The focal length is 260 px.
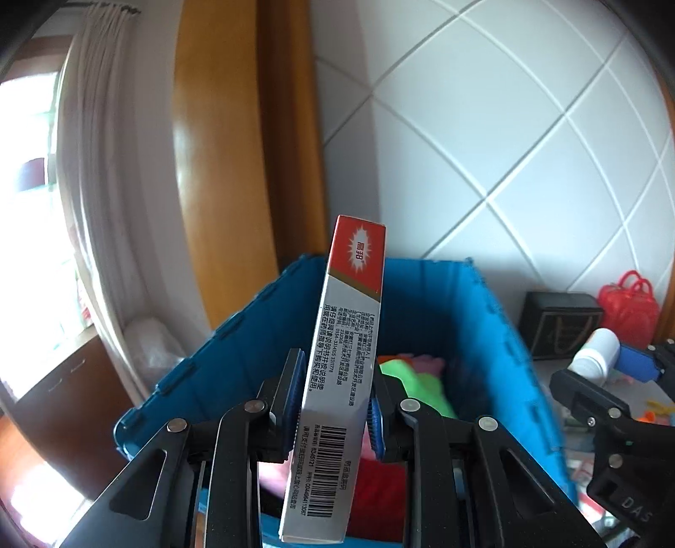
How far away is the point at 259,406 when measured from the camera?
0.248ft

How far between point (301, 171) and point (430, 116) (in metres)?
0.366

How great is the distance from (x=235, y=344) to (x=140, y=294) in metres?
1.086

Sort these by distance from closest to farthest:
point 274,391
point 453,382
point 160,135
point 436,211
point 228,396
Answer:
point 274,391 → point 228,396 → point 453,382 → point 436,211 → point 160,135

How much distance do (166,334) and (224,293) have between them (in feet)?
1.784

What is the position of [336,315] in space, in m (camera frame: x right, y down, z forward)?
(0.002, 0.011, 0.097)

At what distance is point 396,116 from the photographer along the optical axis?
1.817 ft

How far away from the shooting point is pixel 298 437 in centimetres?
7.8

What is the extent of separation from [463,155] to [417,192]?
0.165 metres

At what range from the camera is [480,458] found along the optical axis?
0.052 metres

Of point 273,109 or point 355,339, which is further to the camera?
point 273,109

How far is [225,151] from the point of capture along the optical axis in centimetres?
55.5

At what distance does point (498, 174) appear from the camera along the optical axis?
0.535 m

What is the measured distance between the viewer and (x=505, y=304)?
66.0 cm

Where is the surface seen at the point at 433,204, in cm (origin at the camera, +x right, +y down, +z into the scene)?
(26.5, -21.1, 62.3)

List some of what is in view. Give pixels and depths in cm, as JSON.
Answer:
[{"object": "tall red-and-white medicine box", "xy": [341, 366], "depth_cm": 9.0}, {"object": "open blue crate", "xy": [422, 295], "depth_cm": 59.2}]

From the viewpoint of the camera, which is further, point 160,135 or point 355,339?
point 160,135

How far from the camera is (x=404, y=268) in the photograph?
580 millimetres
